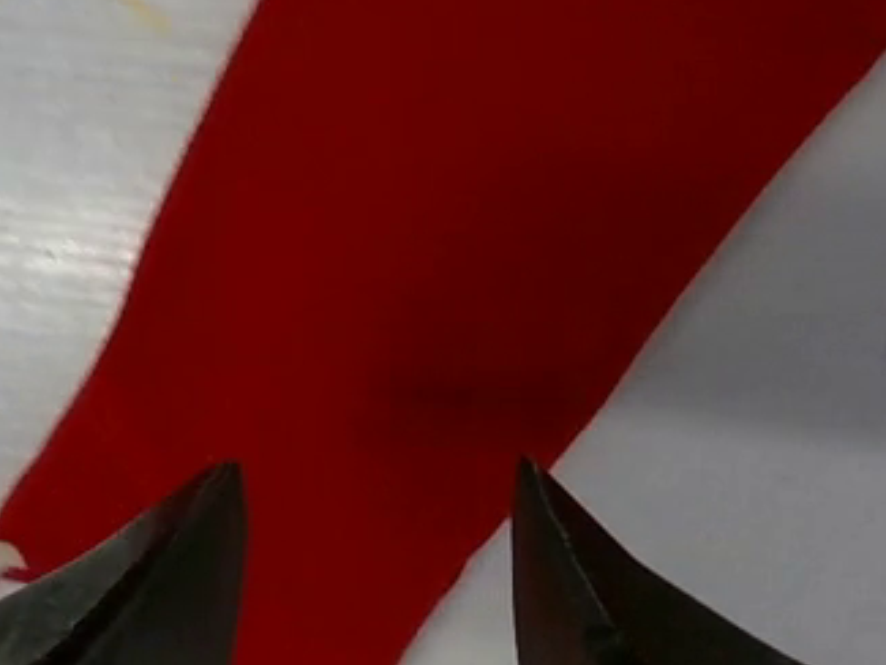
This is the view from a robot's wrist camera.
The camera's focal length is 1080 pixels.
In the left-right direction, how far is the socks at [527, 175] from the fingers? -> 23 mm right.
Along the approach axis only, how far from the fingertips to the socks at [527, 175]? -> About 52 mm.
